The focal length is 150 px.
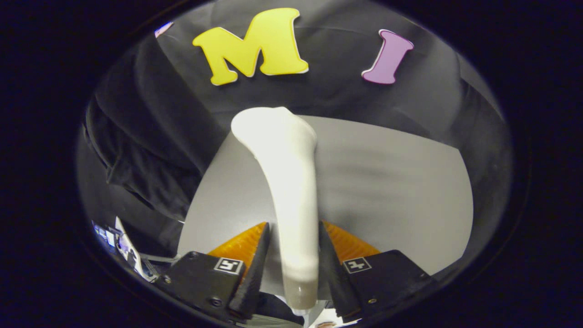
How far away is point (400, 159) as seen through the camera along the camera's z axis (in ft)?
0.688

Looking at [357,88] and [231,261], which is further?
[357,88]

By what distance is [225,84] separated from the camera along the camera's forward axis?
1.393ft

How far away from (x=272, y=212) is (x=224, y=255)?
10.3cm

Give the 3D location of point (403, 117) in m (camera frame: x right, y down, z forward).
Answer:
(0.484, -0.270, 0.503)

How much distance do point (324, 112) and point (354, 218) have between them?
520mm

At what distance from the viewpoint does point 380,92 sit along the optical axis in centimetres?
44.0

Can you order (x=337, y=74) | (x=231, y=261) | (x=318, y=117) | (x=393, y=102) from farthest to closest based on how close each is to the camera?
(x=393, y=102) > (x=337, y=74) > (x=318, y=117) > (x=231, y=261)

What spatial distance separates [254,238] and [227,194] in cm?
11.0

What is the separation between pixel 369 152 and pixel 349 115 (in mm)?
428

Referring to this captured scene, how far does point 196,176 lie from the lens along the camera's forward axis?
21.0 centimetres

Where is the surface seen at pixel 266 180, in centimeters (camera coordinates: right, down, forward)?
(-4.1, 1.7, 20.6)

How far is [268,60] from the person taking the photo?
1.159 ft

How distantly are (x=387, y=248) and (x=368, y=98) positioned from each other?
1.918 ft

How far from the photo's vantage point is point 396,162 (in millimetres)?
207

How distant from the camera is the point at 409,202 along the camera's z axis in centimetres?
16.7

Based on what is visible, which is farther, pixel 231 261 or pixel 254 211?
pixel 254 211

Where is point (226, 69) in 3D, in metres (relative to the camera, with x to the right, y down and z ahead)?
(-0.245, -0.409, 0.363)

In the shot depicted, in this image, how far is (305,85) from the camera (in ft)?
1.498

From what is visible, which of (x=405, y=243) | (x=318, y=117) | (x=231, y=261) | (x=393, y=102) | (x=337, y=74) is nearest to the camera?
(x=231, y=261)

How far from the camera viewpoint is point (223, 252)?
0.274 feet

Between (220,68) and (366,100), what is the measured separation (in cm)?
57.7

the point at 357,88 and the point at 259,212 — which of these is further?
the point at 357,88
